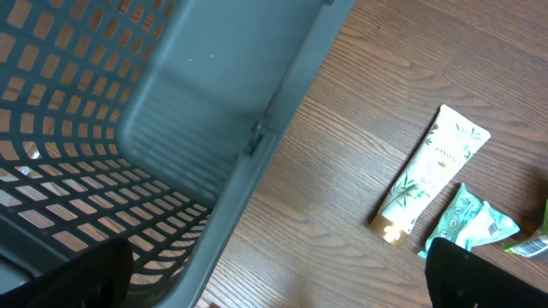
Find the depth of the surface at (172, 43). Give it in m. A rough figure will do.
0.43 m.
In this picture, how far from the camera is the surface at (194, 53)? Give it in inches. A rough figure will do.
17 in.
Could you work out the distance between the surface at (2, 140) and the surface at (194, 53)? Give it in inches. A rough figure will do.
10 in.
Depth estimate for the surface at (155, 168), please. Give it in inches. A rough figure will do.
17 in.
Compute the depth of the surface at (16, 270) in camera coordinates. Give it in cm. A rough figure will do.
18 cm.
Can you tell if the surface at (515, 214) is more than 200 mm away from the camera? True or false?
True.
